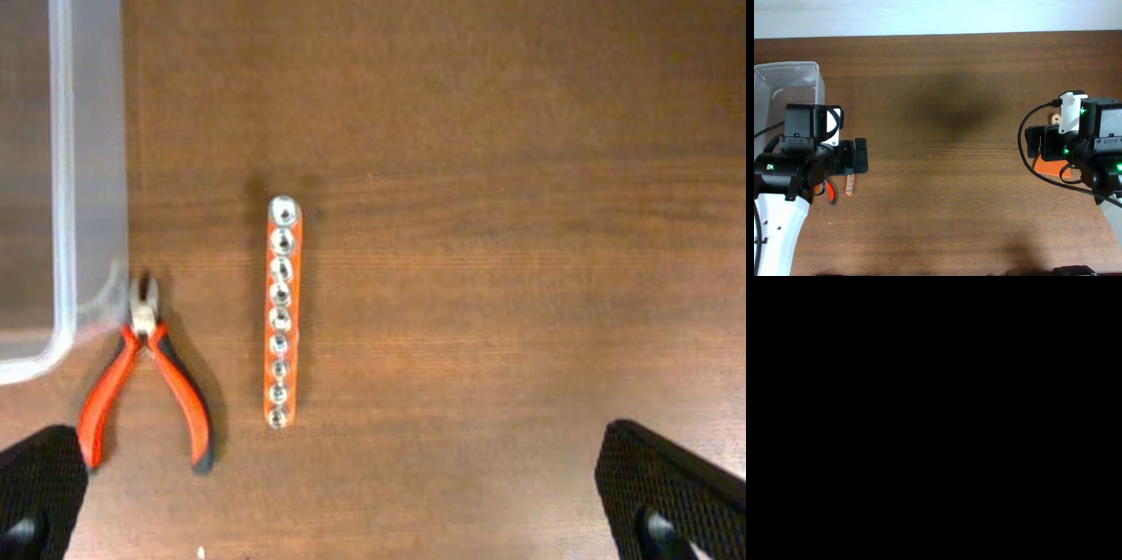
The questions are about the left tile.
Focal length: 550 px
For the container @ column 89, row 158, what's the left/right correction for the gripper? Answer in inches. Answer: 4.4in left
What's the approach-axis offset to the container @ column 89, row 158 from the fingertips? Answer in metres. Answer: 0.161m
